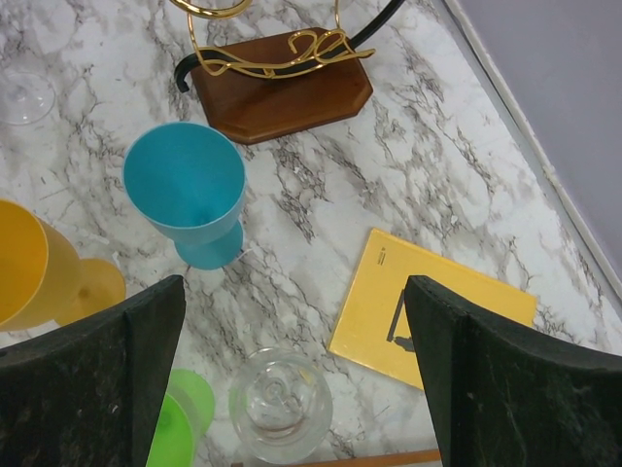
In this photo, of the spot at pixel (107, 353) and the spot at pixel (144, 260), the one closer to the camera is the spot at pixel (107, 353).
The distance between the lens and the spot at pixel (560, 240) is 0.496 m.
The picture puts the spot at pixel (168, 74) at a depth of 0.471 m.
The segment joining the spot at pixel (168, 74) and the spot at pixel (144, 260) has a length of 0.235 m.
The picture puts the spot at pixel (320, 211) at a depth of 0.453 m.
The spot at pixel (125, 250) sits 0.407 m from the camera.
The z-distance from the camera to the spot at pixel (138, 174) is 0.276 m.
